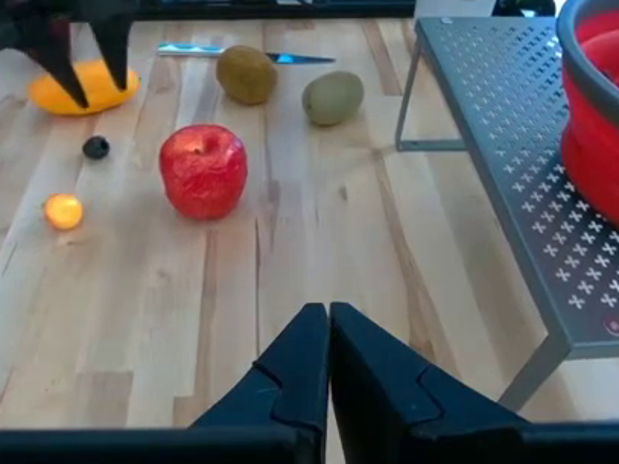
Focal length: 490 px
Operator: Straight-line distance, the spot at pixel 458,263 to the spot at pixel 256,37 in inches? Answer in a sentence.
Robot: The distance is about 17.1 inches.
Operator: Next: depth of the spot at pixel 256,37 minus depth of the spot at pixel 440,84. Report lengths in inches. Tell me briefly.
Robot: 11.8 inches farther.
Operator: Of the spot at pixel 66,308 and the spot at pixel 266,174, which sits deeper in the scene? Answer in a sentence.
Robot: The spot at pixel 266,174 is the more distant one.
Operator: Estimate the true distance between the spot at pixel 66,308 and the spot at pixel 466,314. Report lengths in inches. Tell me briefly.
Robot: Around 12.3 inches.
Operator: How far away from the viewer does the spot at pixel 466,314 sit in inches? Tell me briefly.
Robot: Roughly 15.3 inches.
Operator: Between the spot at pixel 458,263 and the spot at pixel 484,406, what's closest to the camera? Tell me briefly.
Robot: Going with the spot at pixel 484,406.
